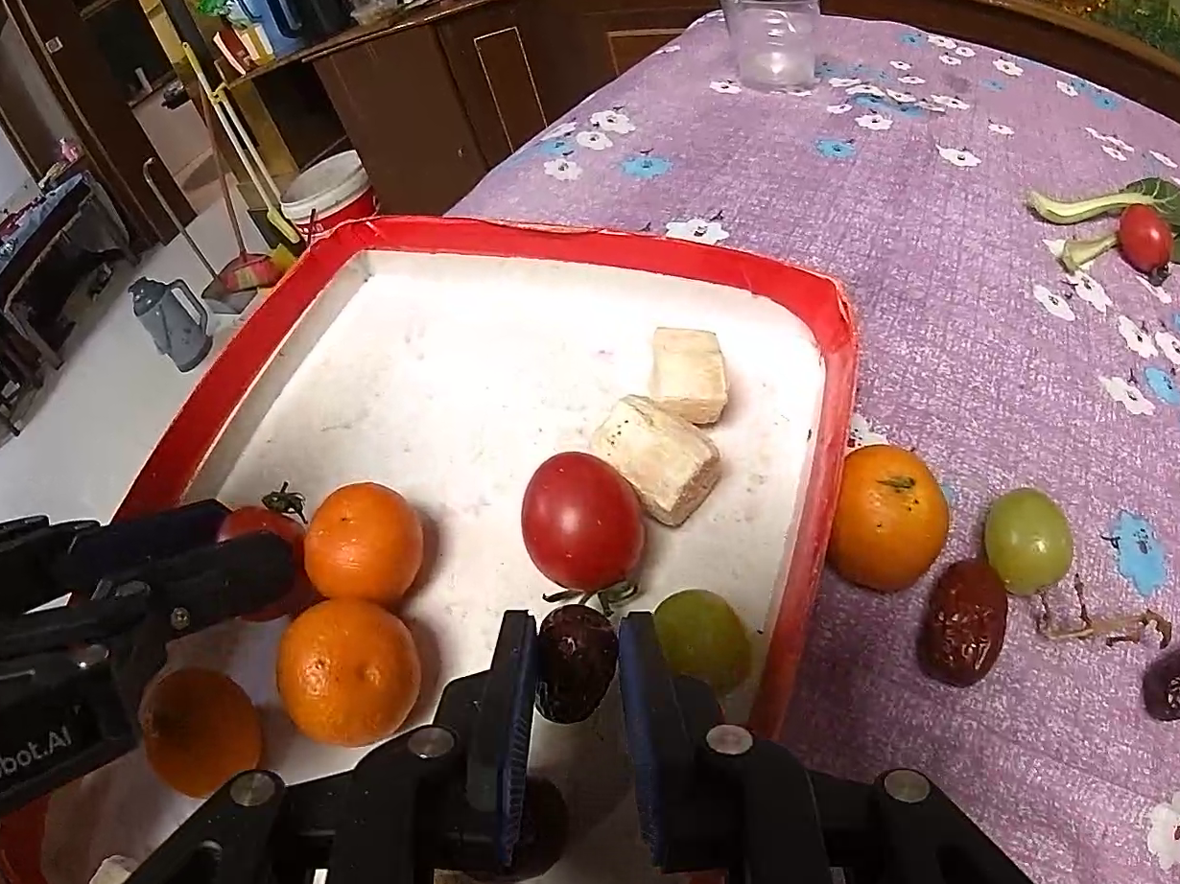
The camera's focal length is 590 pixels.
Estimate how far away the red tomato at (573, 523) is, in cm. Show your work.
True size: about 2.9 cm
Endpoints: (520, 523), (644, 523)
Size in pixels = 644 - 520 = 124 px
Distance from the camera = focal length * true size / size in pixels = 590 * 2.9 / 124 = 13.8 cm
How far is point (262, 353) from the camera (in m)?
0.204
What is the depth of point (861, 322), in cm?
18.6
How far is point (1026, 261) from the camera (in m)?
0.188
